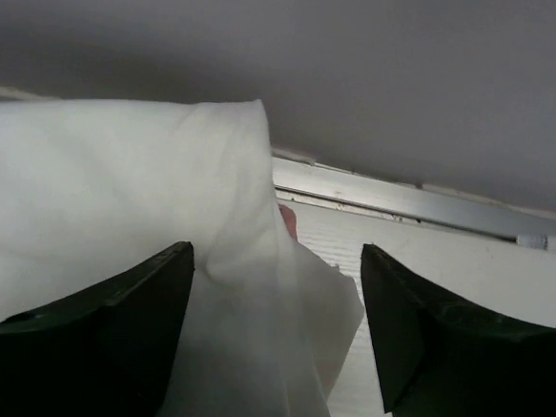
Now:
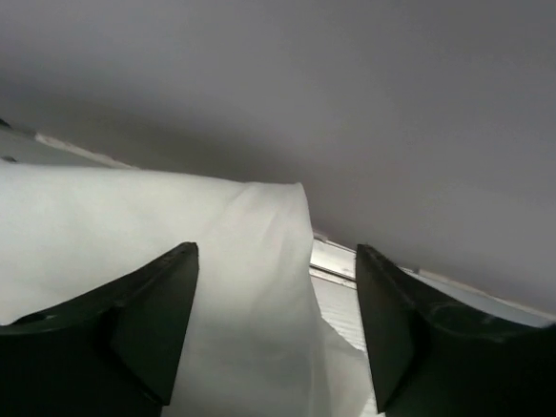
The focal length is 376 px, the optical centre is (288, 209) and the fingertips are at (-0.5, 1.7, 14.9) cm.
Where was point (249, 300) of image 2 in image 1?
[207, 237]
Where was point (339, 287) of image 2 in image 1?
[334, 213]
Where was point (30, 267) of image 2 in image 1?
out of view
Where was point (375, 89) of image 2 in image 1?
out of view
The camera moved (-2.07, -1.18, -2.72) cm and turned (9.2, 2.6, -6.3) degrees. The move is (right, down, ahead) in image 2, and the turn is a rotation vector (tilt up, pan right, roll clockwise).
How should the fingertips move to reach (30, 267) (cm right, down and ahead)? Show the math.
Same point in image 1: out of view, so can't triangulate
Depth by eye ≈ 16.8 cm
Right of the camera ≈ -11.7 cm
Down from the camera ≈ 2.6 cm
From the fingertips = (right, down, depth) − fingertips = (-11.7, 2.6, 16.8) − (-0.5, 1.7, 14.9) = (-11.2, 0.9, 1.9) cm
Would the fingertips close on that exact spot? no
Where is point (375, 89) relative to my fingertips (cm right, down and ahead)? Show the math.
Same point in image 1: out of view, so can't triangulate
Depth by eye ≈ 13.8 cm
Right of the camera = (x − centre x) × depth / focal length = (375 − 288) × 13.8 / 376 = 3.2 cm
Down from the camera = (y − centre y) × depth / focal length = (89 − 209) × 13.8 / 376 = -4.4 cm
From the fingertips = (right, down, depth) − fingertips = (3.2, -4.4, 13.8) − (-0.5, 1.7, 14.9) = (3.7, -6.1, -1.1) cm
Would the fingertips close on that exact spot? no
